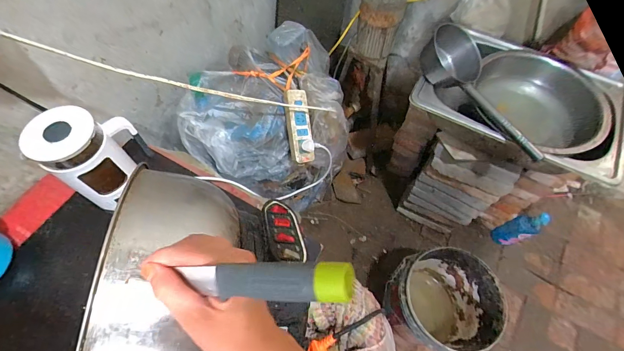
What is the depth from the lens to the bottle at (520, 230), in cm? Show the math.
Edge pixels: (491, 239), (550, 216)
Physical size across the line of sight ≈ 25.7 cm
Size in pixels = sqrt((550 - 491)^2 + (239 - 216)^2) = 63 px
Focal length ≈ 310 px
Depth = focal length * physical size / size in pixels = 310 * 25.7 / 63 = 126.5 cm
